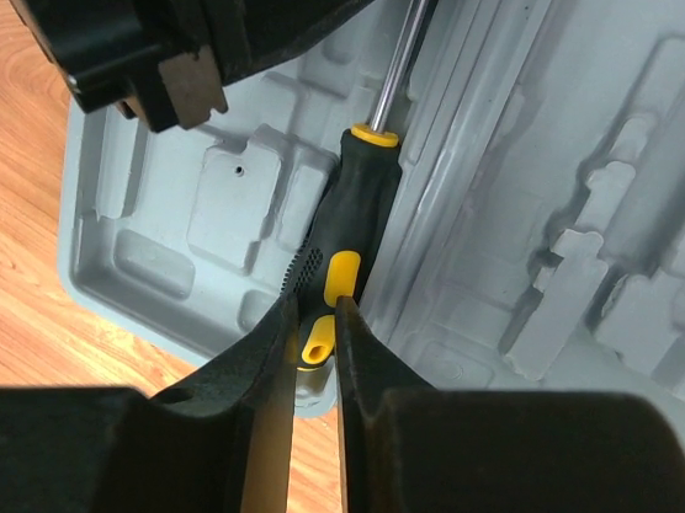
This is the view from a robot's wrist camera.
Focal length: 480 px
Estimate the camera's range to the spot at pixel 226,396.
74 millimeters
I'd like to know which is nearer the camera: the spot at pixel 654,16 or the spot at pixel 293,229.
the spot at pixel 654,16
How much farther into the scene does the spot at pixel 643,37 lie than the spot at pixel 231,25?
47 millimeters
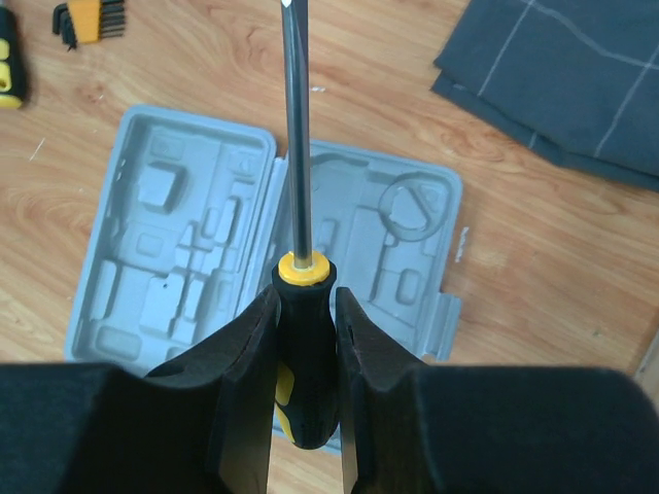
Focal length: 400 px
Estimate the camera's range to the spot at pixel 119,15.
320 millimeters
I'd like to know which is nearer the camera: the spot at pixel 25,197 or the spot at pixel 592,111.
the spot at pixel 592,111
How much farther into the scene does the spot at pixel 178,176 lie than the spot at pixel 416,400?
259 millimeters
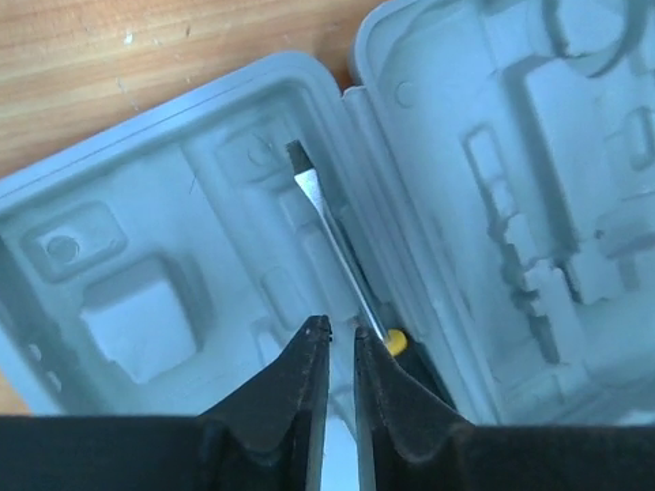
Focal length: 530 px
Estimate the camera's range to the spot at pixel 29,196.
156 millimeters
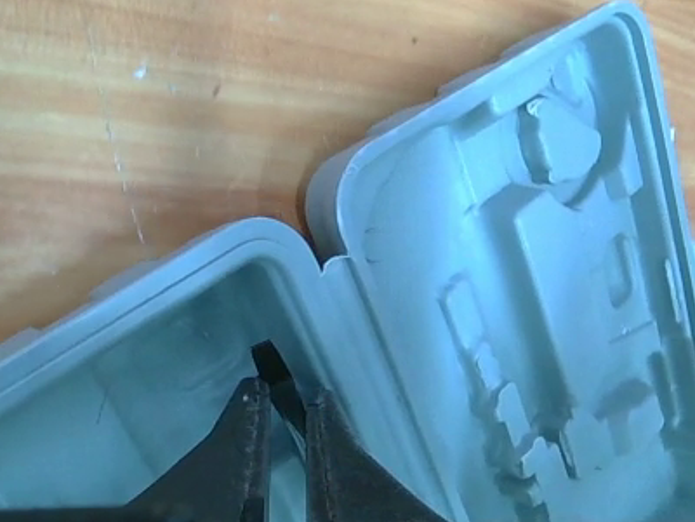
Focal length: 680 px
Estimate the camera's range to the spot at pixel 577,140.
203 millimeters
